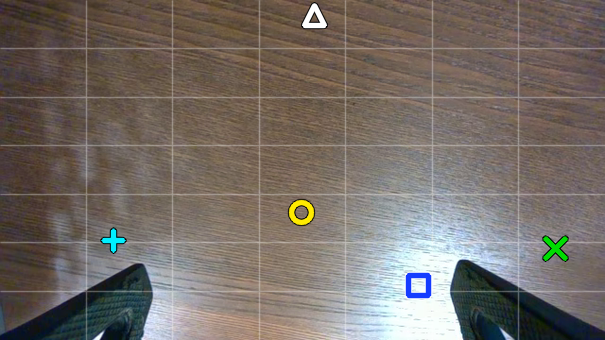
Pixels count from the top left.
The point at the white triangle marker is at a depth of 14.9 cm.
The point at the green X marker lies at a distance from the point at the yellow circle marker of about 16.3 cm.
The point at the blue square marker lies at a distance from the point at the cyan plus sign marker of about 20.9 cm.
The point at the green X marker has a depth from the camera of 19.2 cm.
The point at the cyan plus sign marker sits 20.6 cm from the camera.
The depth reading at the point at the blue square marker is 20.8 cm.
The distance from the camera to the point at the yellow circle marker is 19.1 cm.
